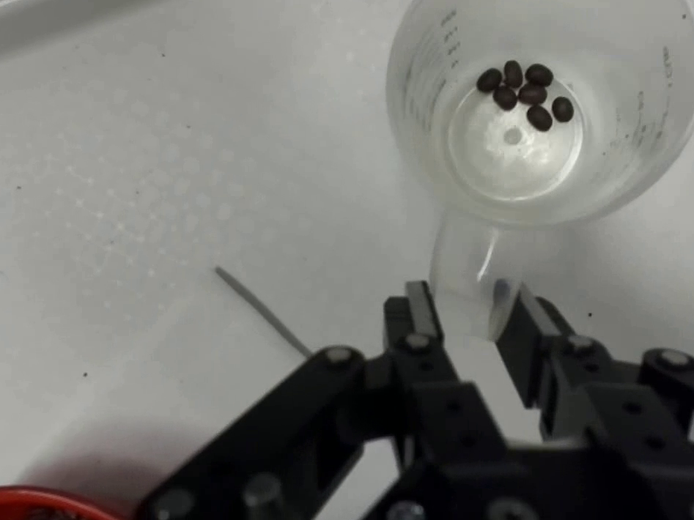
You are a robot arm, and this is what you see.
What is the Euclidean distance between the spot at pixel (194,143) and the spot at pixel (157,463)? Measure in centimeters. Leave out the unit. 14.8
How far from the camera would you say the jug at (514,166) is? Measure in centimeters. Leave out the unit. 20.7
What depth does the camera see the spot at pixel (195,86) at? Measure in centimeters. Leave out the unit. 24.3
